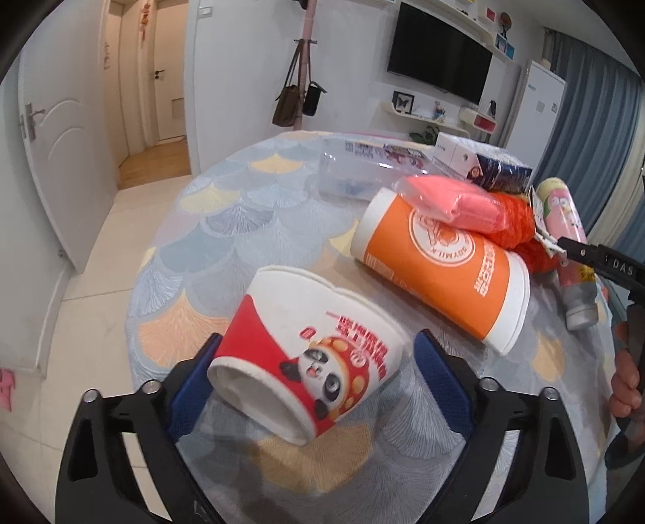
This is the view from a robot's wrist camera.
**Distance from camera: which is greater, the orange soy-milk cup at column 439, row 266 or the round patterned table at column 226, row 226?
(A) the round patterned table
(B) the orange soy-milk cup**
(A) the round patterned table

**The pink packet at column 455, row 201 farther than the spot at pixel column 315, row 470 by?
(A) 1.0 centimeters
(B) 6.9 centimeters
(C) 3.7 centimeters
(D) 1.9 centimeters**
(C) 3.7 centimeters

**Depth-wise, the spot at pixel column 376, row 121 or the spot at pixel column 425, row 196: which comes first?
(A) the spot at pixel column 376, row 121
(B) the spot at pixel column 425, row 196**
(B) the spot at pixel column 425, row 196

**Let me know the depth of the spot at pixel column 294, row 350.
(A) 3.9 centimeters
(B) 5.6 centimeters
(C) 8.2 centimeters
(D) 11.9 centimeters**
(C) 8.2 centimeters

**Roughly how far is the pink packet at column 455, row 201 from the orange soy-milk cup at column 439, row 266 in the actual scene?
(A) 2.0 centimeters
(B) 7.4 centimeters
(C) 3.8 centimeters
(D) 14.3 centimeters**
(C) 3.8 centimeters

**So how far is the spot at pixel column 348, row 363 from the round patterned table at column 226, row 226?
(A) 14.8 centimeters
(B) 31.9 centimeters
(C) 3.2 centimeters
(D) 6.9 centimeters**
(A) 14.8 centimeters

